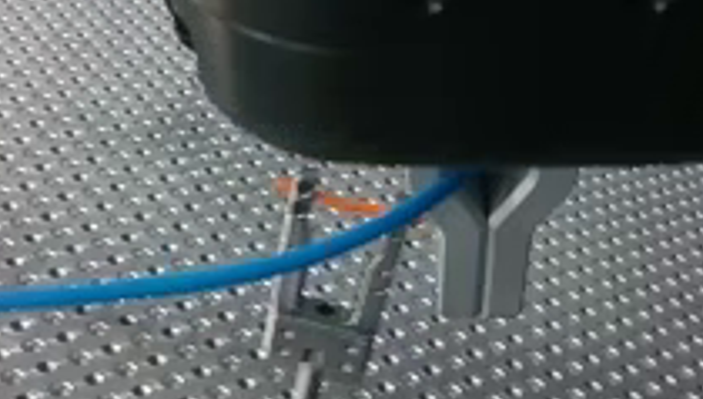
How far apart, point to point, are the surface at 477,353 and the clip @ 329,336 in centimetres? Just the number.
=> 21.3
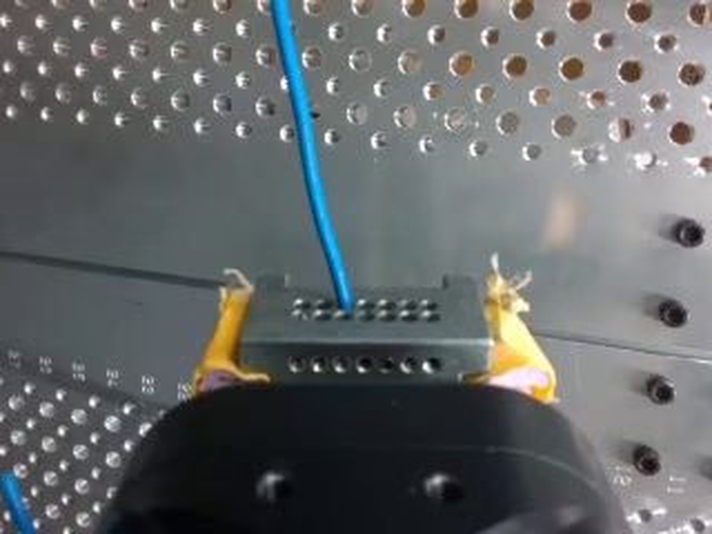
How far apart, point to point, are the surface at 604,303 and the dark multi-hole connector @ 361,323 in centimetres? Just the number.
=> 16.8
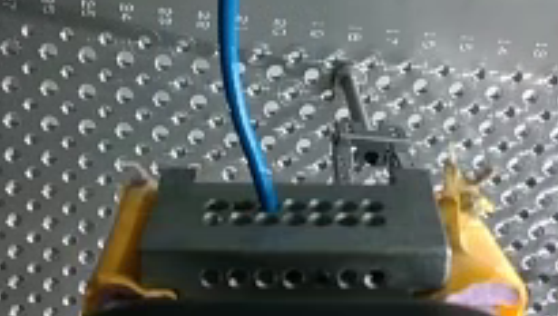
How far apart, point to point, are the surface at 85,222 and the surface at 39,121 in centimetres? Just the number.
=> 6.9
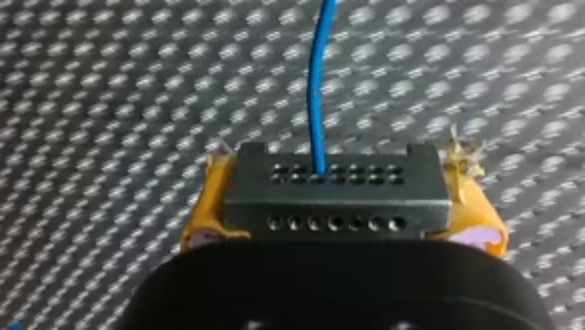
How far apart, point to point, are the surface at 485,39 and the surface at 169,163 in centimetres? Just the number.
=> 21.3
